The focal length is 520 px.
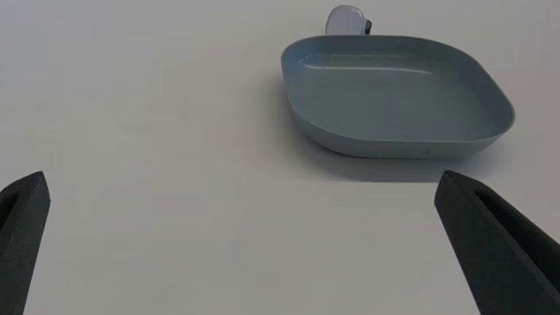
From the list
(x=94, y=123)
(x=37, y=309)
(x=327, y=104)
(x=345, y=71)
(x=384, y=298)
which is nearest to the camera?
(x=37, y=309)

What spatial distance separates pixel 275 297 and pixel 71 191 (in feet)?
0.42

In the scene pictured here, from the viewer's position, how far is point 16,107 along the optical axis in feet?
1.09

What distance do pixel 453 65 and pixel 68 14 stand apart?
331 mm

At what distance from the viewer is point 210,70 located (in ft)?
1.29

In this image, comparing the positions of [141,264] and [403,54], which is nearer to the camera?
[141,264]

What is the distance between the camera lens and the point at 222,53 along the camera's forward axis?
0.42m

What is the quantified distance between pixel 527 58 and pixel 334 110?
0.616ft

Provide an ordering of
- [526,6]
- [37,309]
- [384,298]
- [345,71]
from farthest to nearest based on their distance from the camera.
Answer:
[526,6], [345,71], [384,298], [37,309]

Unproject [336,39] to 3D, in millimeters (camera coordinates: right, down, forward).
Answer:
(38, -84, 389)

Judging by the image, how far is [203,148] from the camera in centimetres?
31.0

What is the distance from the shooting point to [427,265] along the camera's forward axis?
248 millimetres

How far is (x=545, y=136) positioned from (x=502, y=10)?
21.8 cm

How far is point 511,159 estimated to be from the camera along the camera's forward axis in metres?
0.32

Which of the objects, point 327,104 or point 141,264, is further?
point 327,104

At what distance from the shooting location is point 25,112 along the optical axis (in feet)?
1.08

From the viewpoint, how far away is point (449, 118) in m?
0.35

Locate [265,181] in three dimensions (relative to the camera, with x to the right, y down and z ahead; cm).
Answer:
(-0.9, 1.4, 28.9)

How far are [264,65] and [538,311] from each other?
336mm

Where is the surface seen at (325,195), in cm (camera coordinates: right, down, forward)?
(2.3, 2.1, 28.4)

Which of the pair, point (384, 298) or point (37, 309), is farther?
point (384, 298)

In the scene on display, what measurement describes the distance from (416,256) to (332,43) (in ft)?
0.62

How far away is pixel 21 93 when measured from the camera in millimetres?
348
